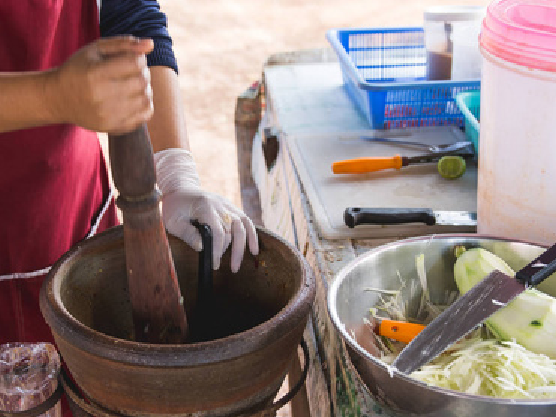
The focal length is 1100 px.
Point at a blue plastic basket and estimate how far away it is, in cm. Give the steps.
Location: (394, 78)
Opposite edges: (328, 32), (462, 125)
Apparent size = √((462 - 328)² + (125 - 32)²) = 163 px
Real size ≈ 27.0 cm
Distance = focal length · real size / apparent size = 1100 · 27.0 / 163 = 182.2 cm
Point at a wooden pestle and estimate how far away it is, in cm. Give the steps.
Location: (146, 242)
Opposite edges: (128, 134), (164, 342)
Apparent size = √((164 - 128)² + (342 - 134)²) = 211 px
Real size ≈ 23.4 cm
Distance = focal length · real size / apparent size = 1100 · 23.4 / 211 = 122.0 cm
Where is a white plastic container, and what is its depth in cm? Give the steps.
Location: (453, 41)
Opposite edges: (451, 77), (454, 6)
Apparent size = √((454 - 451)² + (77 - 6)²) = 71 px
Real size ≈ 11.4 cm
Distance = focal length · real size / apparent size = 1100 · 11.4 / 71 = 176.6 cm
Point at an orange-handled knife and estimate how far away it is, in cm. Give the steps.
Location: (393, 162)
Opposite edges: (333, 168), (474, 152)
Apparent size = √((474 - 333)² + (168 - 152)²) = 142 px
Real size ≈ 20.8 cm
Distance = focal length · real size / apparent size = 1100 · 20.8 / 142 = 161.1 cm
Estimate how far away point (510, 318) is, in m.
1.174
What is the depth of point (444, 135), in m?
1.748
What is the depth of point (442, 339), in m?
1.142
